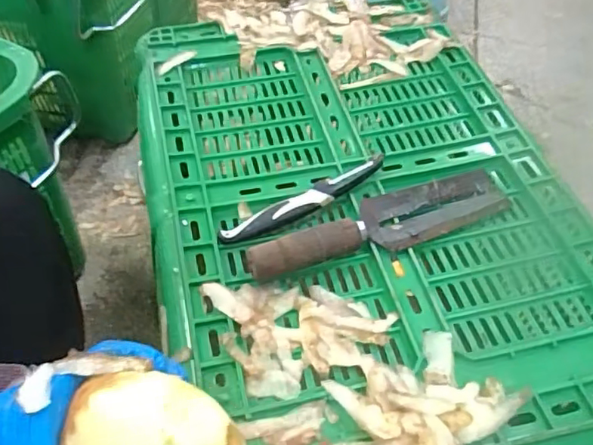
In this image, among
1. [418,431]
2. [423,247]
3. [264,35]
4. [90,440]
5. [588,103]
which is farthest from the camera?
[588,103]

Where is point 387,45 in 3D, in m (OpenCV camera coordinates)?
(0.106, -0.205, 0.660)

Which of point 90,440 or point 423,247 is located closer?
point 90,440

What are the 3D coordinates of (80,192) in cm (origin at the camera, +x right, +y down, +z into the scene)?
(-37.8, -5.3, 98.6)

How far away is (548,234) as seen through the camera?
49.6cm

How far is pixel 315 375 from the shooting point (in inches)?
16.37

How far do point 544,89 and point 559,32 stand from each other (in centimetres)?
19.2

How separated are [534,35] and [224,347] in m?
1.130

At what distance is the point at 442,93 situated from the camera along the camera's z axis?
62.0 centimetres

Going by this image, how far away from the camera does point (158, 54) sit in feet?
2.159

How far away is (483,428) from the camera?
0.377 meters

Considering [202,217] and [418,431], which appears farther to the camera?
[202,217]

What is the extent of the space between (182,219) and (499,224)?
286mm

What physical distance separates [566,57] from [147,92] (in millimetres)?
964

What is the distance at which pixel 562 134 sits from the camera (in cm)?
107.6

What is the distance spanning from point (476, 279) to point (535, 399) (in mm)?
113

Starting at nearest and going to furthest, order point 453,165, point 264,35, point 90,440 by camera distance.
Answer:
1. point 90,440
2. point 453,165
3. point 264,35

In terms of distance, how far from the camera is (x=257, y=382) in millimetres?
411

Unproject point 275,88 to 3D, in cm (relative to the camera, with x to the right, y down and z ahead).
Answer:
(-2.4, -15.1, 63.6)

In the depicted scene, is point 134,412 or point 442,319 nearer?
point 134,412

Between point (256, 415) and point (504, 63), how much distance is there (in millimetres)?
1044

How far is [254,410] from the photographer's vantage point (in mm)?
392

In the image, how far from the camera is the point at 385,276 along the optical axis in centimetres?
46.8
